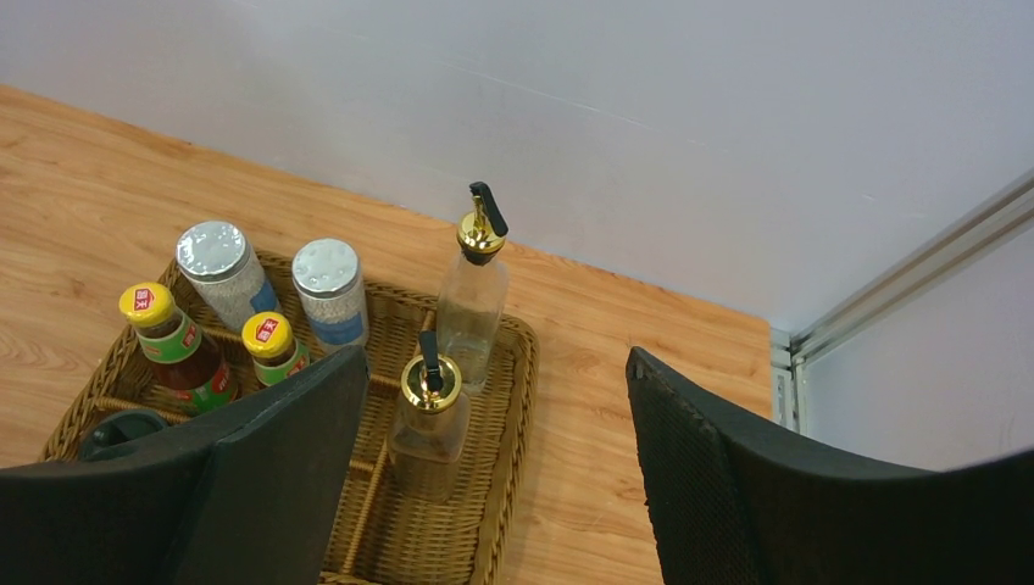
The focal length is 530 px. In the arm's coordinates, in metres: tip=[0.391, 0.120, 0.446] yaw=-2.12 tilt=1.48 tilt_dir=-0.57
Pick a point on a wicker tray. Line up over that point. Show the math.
Wicker tray: at (382, 523)
Going straight down, the gripper lands at: (427, 563)
Gap right in the image ≈ -0.046 m
Gap up in the image ≈ 0.033 m
Image right, in the arm's axes = (cos(yaw), sin(yaw)) = (cos(-2.12), sin(-2.12)) = (-0.522, -0.853)
Image up, in the arm's axes = (-sin(yaw), cos(yaw)) = (0.853, -0.522)
Move = gap right * image right + gap up * image up = -0.046 * (-0.522, -0.853) + 0.033 * (0.853, -0.522) = (0.052, 0.022) m
Target = tip + move = (0.391, 0.120) + (0.052, 0.022) = (0.443, 0.142) m
Distance to move = sqrt(0.052^2 + 0.022^2) = 0.056 m
Lined up to begin with (within 0.02 m)? 0.056 >= 0.02, so no
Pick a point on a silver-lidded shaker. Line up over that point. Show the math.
Silver-lidded shaker: at (217, 258)
Going straight down, the gripper lands at: (427, 563)
Gap right in the image ≈ -0.205 m
Gap up in the image ≈ 0.208 m
Image right, in the arm's axes = (cos(yaw), sin(yaw)) = (cos(-2.12), sin(-2.12)) = (-0.522, -0.853)
Image up, in the arm's axes = (-sin(yaw), cos(yaw)) = (0.853, -0.522)
Move = gap right * image right + gap up * image up = -0.205 * (-0.522, -0.853) + 0.208 * (0.853, -0.522) = (0.284, 0.066) m
Target = tip + move = (0.391, 0.120) + (0.284, 0.066) = (0.675, 0.186) m
Distance to move = sqrt(0.284^2 + 0.066^2) = 0.292 m
Lined up to begin with (within 0.02 m)? 0.292 >= 0.02, so no
